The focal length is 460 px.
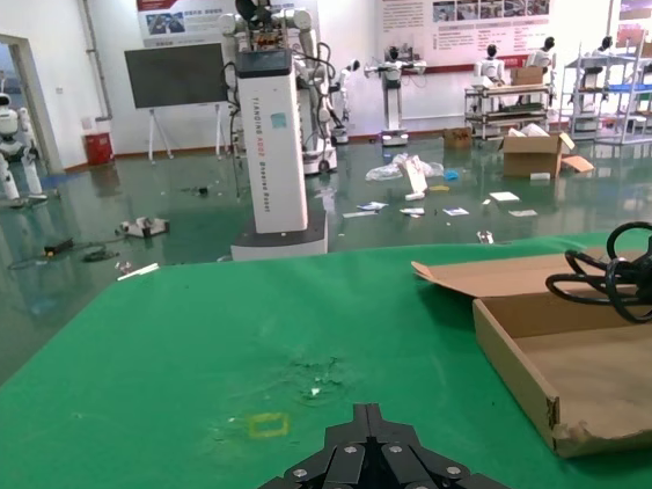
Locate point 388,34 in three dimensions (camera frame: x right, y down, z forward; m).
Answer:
(0.794, -2.663, 5.746)

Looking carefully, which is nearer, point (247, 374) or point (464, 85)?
point (247, 374)

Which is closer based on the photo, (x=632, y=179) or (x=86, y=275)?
(x=86, y=275)

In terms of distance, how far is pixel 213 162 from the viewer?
19.095ft

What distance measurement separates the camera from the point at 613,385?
0.423 metres

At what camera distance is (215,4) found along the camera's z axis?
5636 mm

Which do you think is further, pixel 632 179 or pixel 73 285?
pixel 632 179

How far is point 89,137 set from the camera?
6.122 meters

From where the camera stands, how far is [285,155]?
2.276 m

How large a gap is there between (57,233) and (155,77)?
9.977 feet

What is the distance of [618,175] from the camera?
3.928 metres

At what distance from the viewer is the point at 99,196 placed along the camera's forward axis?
15.668ft

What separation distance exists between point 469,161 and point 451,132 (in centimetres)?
96.2

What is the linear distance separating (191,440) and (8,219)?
4.727 metres

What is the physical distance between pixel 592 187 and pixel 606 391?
3847 millimetres

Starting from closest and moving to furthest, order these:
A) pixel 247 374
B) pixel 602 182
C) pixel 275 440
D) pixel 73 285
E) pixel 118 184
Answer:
pixel 275 440
pixel 247 374
pixel 73 285
pixel 602 182
pixel 118 184

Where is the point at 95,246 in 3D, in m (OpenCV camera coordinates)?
(-1.687, 0.013, 3.339)

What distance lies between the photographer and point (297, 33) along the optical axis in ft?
9.335

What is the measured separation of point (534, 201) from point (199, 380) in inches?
137.92

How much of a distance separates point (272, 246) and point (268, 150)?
1.574ft

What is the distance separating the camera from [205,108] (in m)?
6.063

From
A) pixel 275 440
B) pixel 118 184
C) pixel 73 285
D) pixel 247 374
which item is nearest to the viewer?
pixel 275 440

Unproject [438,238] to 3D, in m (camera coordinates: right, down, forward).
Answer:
(0.732, -0.041, 2.953)
